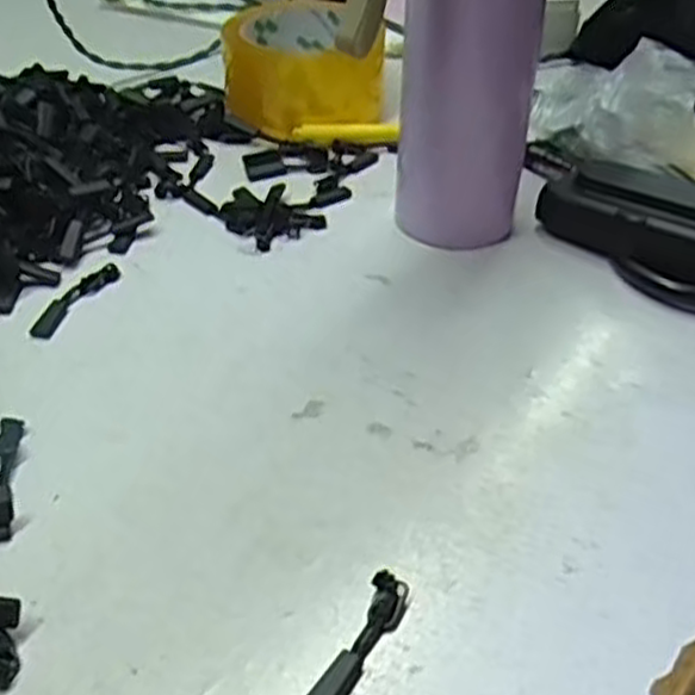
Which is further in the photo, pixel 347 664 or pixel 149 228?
pixel 149 228

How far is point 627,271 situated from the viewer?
43.3 centimetres

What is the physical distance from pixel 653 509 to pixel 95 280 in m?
0.275

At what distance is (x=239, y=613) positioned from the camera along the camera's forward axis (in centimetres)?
28.9

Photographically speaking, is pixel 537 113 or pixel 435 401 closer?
pixel 435 401

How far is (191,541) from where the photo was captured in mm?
312

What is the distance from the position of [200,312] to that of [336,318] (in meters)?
0.065

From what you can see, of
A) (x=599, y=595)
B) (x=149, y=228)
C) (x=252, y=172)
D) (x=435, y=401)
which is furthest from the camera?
(x=252, y=172)

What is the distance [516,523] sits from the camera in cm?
32.0

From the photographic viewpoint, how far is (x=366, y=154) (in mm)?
533

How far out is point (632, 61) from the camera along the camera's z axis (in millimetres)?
493

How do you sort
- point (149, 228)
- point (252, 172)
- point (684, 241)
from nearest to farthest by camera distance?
point (684, 241)
point (149, 228)
point (252, 172)

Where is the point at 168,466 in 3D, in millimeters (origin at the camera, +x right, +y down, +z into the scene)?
(-70, 46, 339)

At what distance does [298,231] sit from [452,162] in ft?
0.288

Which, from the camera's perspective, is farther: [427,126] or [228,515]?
[427,126]

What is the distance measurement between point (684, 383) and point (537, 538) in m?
0.117

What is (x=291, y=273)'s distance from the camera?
1.446 ft

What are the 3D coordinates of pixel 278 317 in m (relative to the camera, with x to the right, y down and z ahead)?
(-0.033, -0.014, 0.414)

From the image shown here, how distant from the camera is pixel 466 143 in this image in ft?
1.465

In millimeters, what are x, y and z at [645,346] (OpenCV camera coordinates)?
(134, -1, 398)

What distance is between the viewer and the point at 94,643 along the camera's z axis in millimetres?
279

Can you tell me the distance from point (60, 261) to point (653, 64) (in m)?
0.332

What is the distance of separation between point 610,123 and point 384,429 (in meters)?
0.252
